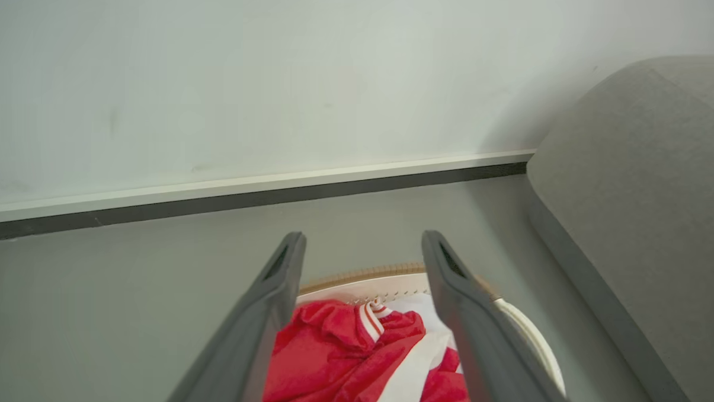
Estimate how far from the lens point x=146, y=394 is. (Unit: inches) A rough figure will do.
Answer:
13 inches
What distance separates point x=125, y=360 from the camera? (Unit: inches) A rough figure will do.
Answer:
14 inches
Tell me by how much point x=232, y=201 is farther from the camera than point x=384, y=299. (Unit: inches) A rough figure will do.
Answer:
7 inches
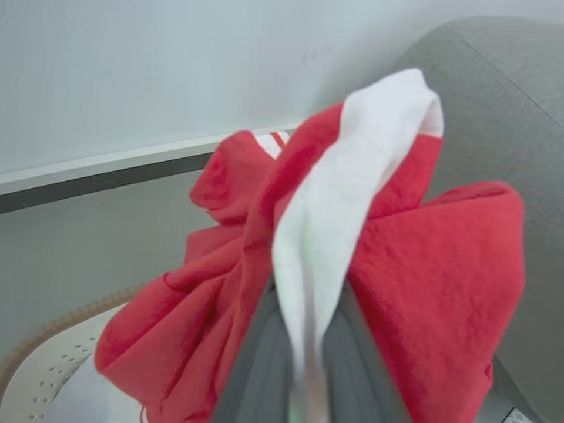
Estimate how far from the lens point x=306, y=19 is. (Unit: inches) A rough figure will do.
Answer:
16 inches
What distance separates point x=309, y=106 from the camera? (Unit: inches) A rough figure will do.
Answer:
23 inches
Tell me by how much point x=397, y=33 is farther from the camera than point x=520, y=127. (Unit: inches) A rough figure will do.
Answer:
9 inches
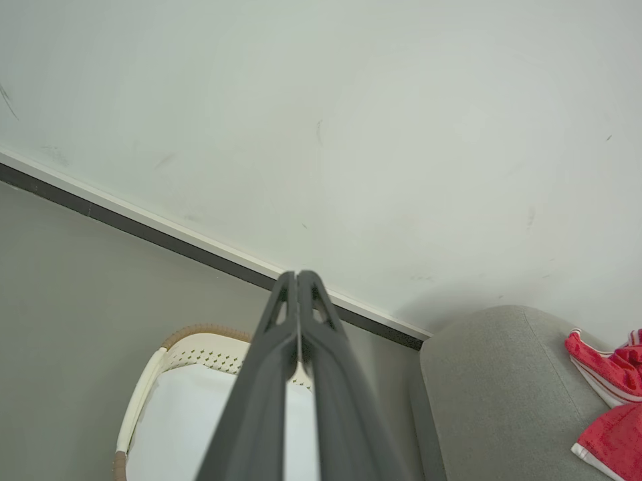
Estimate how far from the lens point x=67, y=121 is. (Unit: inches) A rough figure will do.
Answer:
20 inches
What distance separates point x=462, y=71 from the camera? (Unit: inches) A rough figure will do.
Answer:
19 inches
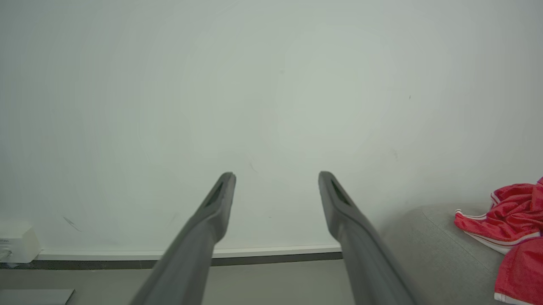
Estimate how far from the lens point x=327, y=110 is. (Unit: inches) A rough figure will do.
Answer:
21 inches
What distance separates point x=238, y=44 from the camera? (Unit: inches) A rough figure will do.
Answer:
17 inches
